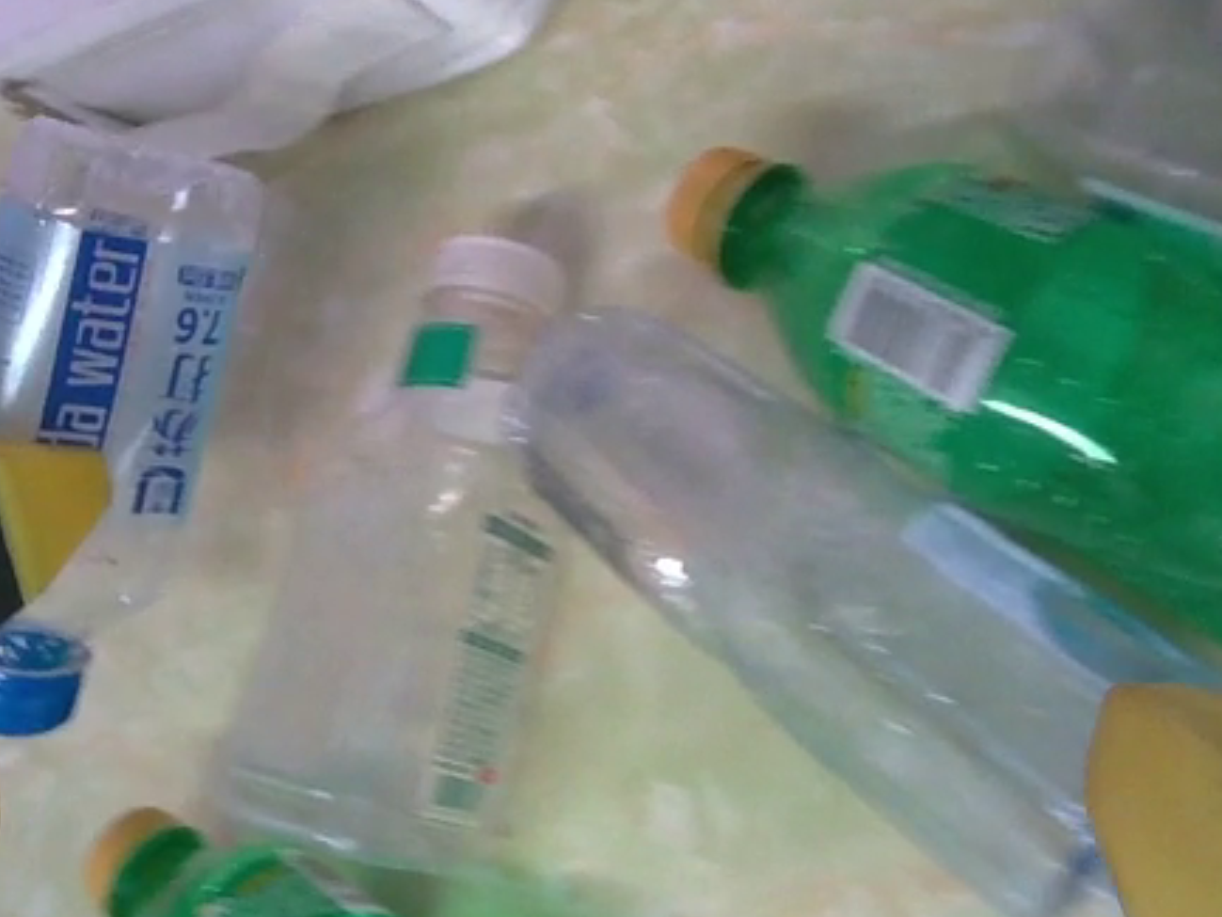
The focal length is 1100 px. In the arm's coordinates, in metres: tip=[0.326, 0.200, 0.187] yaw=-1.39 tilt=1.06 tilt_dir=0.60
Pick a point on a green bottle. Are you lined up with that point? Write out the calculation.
Green bottle: at (1073, 410)
Spot straight below the gripper: (982, 813)
Error right in the picture ≈ 0.031 m
Error up in the picture ≈ 0.060 m
Picture right, in the arm's axes = (cos(yaw), sin(yaw)) = (cos(-1.39), sin(-1.39)) = (0.180, -0.984)
Picture up, in the arm's axes = (-sin(yaw), cos(yaw)) = (0.984, 0.180)
Move = error right × picture right + error up × picture up = 0.031 × (0.180, -0.984) + 0.060 × (0.984, 0.180) = (0.065, -0.020) m
Target = tip + move = (0.326, 0.200) + (0.065, -0.020) = (0.391, 0.180) m
Length of the move = √(0.065² + (-0.020)²) = 0.068 m
Lined up (within 0.02 m)? 0.068 ≥ 0.02, so no
